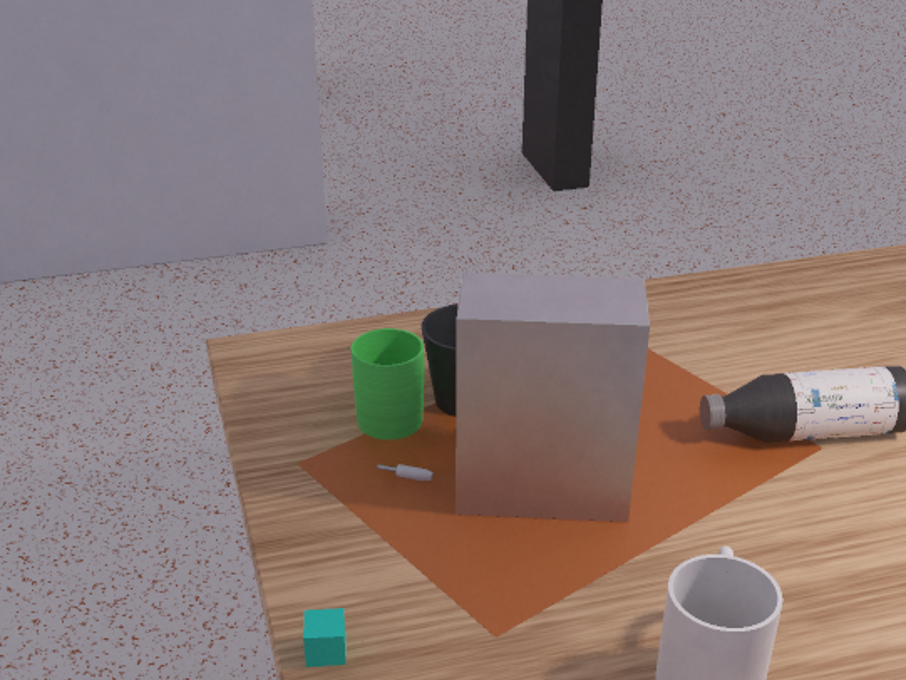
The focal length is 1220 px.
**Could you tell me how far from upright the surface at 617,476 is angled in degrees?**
0 deg

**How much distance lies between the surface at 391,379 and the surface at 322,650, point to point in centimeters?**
27.1 cm

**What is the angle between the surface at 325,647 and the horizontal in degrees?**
90 deg

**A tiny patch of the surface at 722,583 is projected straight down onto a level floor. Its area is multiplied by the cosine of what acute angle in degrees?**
90 deg

